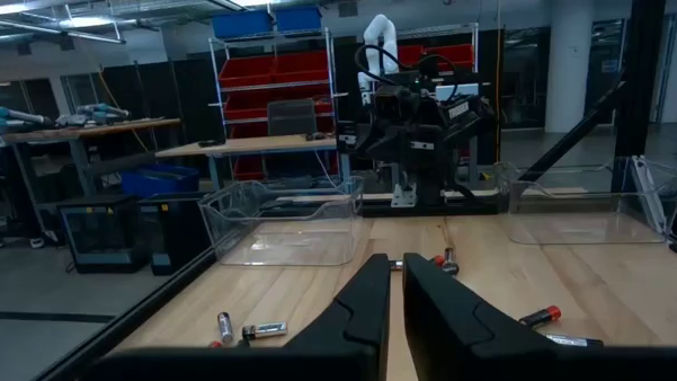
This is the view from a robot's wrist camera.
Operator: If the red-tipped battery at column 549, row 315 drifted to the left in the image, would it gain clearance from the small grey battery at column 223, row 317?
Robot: no
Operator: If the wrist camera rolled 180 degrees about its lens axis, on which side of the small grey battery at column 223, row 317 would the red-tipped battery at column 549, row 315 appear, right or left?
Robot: left
